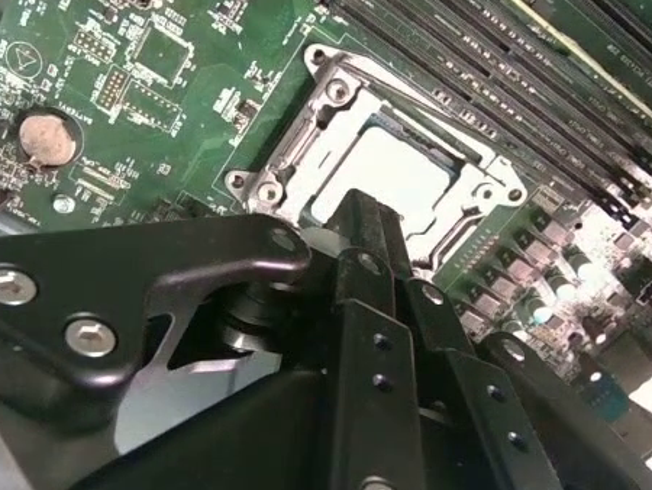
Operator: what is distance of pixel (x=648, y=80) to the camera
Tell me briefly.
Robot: Around 21.2 cm.
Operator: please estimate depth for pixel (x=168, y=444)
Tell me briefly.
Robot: Roughly 6.6 cm from the viewpoint.
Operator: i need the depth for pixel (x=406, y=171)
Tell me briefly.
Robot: About 21.8 cm from the camera.
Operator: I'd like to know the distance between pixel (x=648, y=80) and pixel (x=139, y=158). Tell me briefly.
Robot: Estimated: 19.4 cm.
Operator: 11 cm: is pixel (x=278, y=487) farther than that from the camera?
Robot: No
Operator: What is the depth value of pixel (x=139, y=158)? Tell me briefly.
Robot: Roughly 22.2 cm from the viewpoint.
